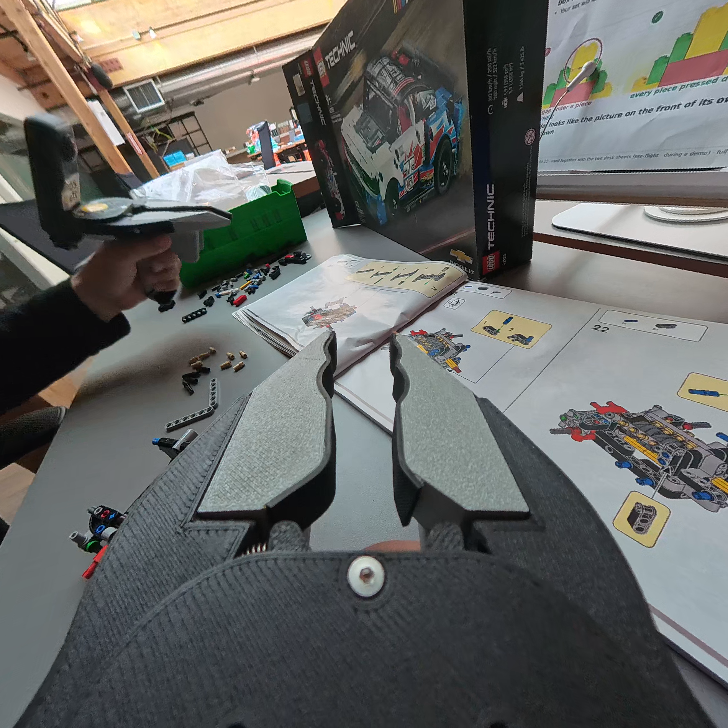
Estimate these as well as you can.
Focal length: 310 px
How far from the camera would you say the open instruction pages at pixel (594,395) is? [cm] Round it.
19 centimeters.
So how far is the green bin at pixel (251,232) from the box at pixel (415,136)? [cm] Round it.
Around 39 centimeters.
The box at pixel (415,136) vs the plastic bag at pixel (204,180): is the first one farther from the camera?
No.
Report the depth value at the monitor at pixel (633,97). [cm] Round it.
25 centimeters or so.
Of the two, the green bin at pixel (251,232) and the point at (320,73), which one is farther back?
It would be the green bin at pixel (251,232).
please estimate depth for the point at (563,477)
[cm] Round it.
The point at (563,477) sits about 7 centimeters away.
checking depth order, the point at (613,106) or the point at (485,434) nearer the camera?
the point at (485,434)
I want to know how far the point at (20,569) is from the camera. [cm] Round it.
It's 22 centimeters away.
